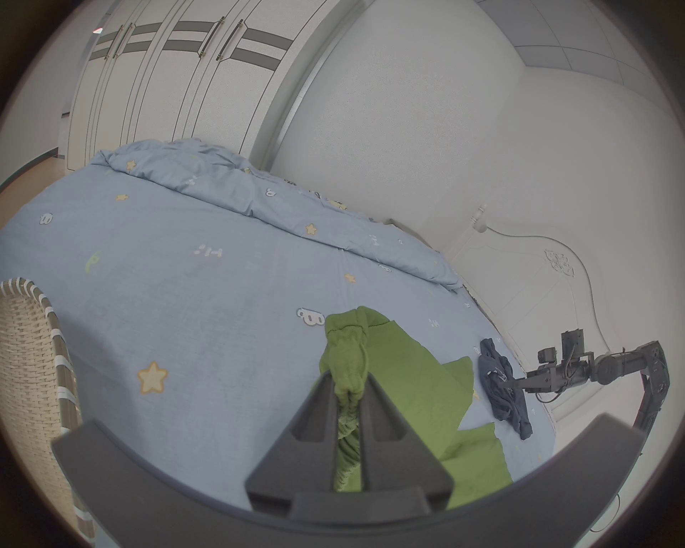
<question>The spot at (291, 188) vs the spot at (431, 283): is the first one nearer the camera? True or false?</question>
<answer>true</answer>
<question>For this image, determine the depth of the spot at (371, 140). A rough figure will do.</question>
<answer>1.25 meters</answer>
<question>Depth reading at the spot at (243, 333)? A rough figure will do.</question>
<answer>0.22 meters</answer>
